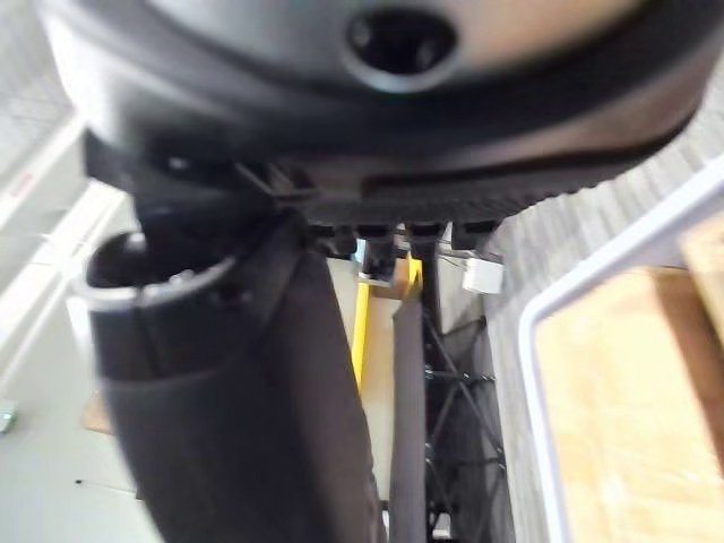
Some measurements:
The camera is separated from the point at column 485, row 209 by 3 inches.
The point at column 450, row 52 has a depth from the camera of 2 inches.
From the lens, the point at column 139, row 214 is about 2 inches away.
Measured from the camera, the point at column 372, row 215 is 3 inches away.
